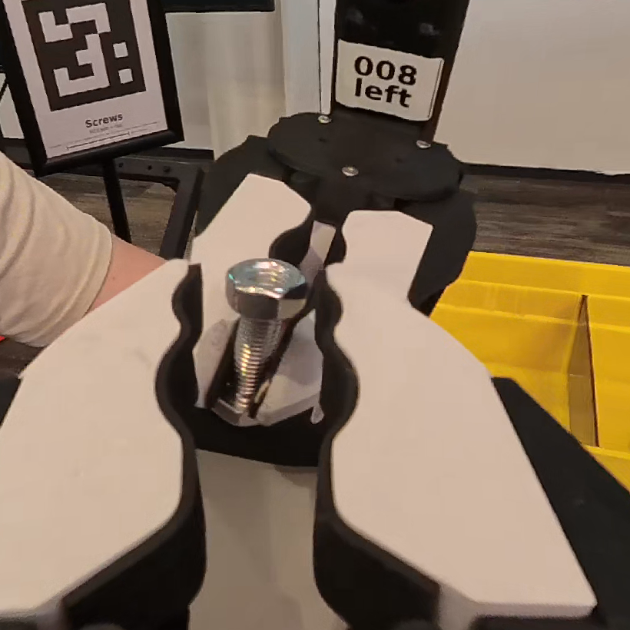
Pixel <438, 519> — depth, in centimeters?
7.5 centimeters

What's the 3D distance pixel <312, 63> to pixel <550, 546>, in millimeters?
2889 millimeters

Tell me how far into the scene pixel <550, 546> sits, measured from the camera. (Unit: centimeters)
7.3 centimeters

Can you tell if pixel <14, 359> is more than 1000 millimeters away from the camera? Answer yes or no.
Yes

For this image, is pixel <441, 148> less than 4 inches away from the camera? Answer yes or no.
No

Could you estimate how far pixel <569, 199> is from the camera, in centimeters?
267.6 centimeters

